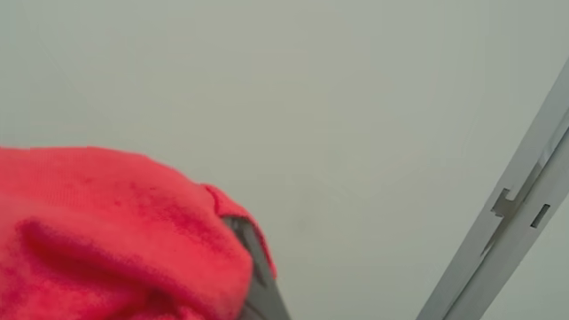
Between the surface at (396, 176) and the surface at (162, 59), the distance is 14.7 in.
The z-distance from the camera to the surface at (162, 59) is 24.9 in.
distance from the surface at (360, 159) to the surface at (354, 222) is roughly 3.8 in
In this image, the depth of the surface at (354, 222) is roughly 26.5 in.
